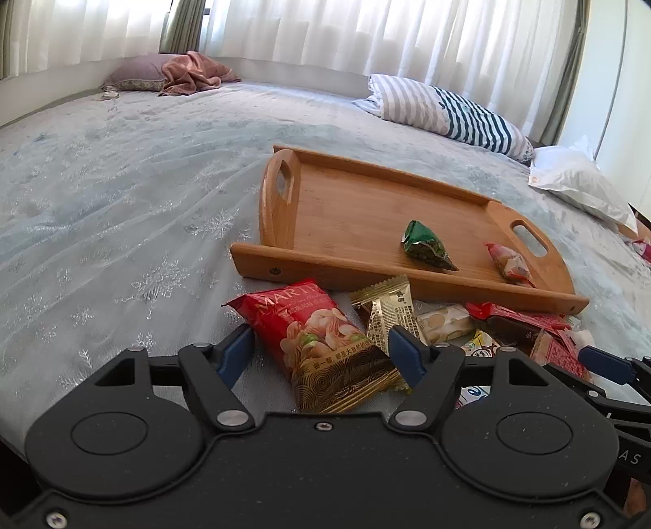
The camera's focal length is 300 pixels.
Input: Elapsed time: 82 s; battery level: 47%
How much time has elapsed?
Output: 82 s
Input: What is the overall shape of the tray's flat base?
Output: Rectangular
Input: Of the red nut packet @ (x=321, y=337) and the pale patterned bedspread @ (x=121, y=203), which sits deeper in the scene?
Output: the pale patterned bedspread
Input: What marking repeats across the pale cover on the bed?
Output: It has a pattern of snowflake shapes.
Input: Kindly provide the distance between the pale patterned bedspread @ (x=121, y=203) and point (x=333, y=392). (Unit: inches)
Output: 9.9 in
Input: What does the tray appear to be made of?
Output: The tray appears to be made of wood.
